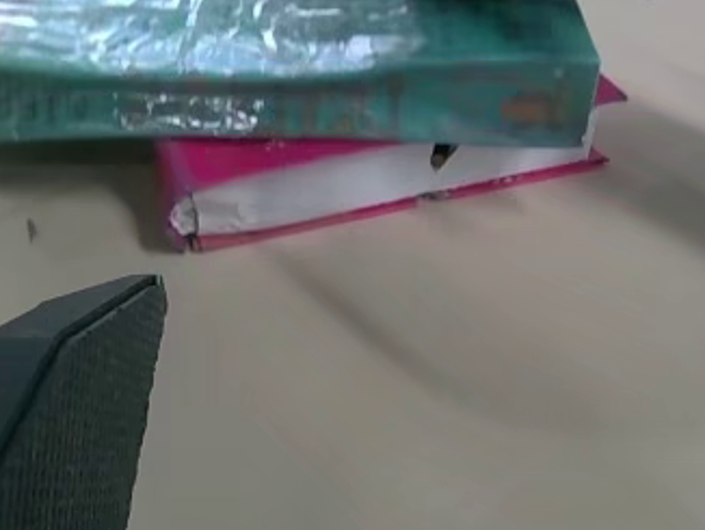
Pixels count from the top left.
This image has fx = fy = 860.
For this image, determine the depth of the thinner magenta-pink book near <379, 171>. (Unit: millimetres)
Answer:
Looks like 264 millimetres.
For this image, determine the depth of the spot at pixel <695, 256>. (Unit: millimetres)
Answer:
Looks like 260 millimetres.
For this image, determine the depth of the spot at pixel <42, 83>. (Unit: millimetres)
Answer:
Looks like 237 millimetres.
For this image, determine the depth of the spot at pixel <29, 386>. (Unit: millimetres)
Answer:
Looks like 70 millimetres.
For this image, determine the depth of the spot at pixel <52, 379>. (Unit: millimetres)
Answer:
Looks like 72 millimetres.
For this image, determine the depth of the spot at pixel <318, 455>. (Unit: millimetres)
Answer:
Looks like 197 millimetres.
